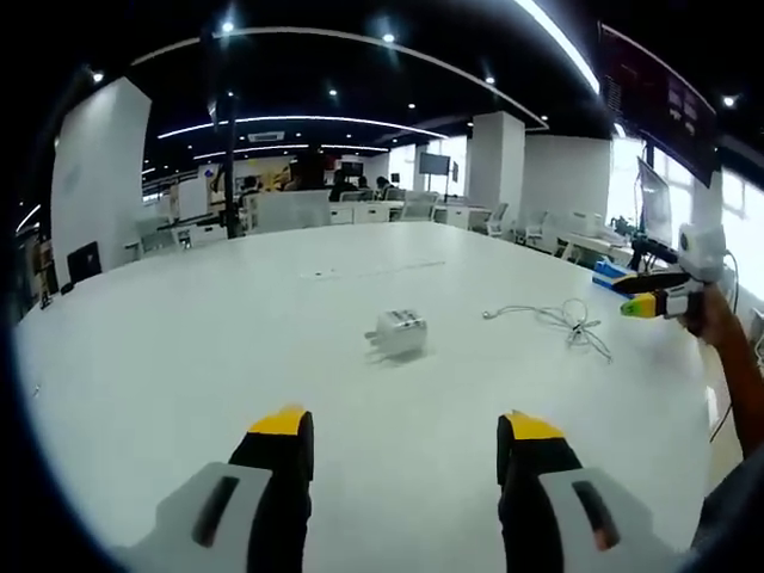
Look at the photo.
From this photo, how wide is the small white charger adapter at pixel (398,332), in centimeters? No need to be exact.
6 centimeters

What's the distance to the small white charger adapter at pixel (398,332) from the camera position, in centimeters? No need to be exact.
22 centimeters

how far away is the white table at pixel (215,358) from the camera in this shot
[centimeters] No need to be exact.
20 centimeters

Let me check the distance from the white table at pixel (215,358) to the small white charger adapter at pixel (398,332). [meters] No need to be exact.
0.19 meters

